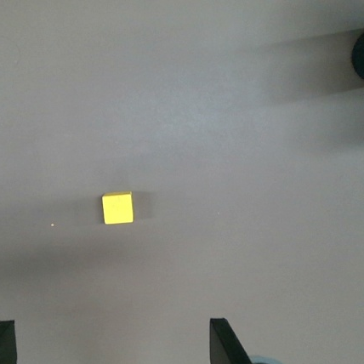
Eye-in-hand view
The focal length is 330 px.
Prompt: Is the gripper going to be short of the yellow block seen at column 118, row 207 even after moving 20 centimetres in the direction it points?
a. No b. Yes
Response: b

